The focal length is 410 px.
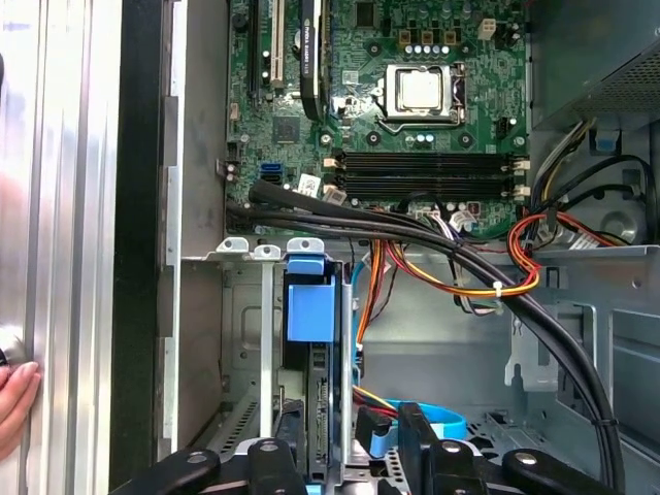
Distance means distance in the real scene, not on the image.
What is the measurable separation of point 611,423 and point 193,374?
23.9 centimetres

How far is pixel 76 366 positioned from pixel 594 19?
46.7 centimetres

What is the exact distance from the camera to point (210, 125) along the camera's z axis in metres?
0.299

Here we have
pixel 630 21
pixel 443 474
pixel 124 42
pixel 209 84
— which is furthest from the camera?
pixel 209 84

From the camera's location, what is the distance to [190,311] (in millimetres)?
264

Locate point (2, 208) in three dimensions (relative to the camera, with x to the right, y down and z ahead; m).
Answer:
(-0.285, -0.038, 0.351)

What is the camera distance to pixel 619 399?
288 mm

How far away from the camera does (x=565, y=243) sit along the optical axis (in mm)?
327

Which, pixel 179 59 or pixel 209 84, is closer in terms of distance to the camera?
pixel 179 59

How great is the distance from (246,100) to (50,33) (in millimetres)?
191

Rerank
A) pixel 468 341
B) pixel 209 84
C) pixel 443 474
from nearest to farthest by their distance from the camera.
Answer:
pixel 443 474 < pixel 209 84 < pixel 468 341

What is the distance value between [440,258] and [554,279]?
88 millimetres

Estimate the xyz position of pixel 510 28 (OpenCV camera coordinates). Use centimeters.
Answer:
(14.8, -18.5, 33.2)

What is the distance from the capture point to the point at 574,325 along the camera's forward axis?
33.4cm

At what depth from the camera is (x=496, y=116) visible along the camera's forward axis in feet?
1.099

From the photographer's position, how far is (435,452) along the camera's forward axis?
0.106m

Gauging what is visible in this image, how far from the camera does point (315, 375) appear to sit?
19.4 cm

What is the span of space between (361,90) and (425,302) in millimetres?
186

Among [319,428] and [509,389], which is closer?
[319,428]

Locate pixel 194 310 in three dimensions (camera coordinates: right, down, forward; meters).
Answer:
(-0.091, 0.039, 0.272)

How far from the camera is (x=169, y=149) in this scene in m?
0.182

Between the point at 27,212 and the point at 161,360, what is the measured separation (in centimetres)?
26.7

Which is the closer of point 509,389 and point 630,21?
point 630,21
